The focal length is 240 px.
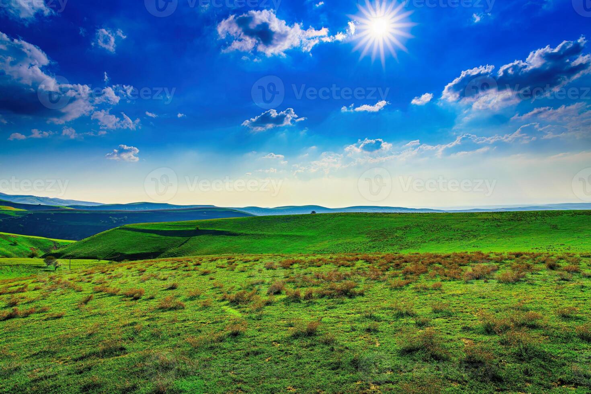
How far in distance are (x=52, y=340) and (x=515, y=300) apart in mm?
21165

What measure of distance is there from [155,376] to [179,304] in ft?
22.3

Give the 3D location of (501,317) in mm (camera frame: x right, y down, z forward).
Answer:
(8472, 4934, 9781)

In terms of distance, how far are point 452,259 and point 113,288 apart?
3049 centimetres

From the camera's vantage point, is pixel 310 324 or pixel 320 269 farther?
pixel 320 269

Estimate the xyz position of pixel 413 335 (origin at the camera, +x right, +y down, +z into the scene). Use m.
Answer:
(4.45, 5.24, 8.97)

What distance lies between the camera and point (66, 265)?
4034cm

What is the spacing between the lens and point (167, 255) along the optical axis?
197ft

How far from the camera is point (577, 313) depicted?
9.64 meters

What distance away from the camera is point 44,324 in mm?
11906

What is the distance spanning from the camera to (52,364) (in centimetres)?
834

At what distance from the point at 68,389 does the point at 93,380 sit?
1.90 ft

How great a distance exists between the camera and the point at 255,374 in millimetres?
7352

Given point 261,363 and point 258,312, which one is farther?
point 258,312

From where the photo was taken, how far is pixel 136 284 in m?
20.4

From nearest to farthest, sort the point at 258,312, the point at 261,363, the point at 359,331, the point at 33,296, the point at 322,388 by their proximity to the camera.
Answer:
the point at 322,388
the point at 261,363
the point at 359,331
the point at 258,312
the point at 33,296

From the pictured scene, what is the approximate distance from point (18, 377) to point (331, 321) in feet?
36.1

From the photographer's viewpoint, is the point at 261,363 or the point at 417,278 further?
the point at 417,278

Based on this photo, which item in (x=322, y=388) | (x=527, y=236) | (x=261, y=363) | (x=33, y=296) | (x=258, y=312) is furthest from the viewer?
(x=527, y=236)

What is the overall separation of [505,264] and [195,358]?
24.5 m

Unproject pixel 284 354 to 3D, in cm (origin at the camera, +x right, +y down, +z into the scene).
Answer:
(-40, 555, 839)

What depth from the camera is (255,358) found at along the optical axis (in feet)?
26.9

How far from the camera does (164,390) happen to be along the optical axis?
6617 millimetres
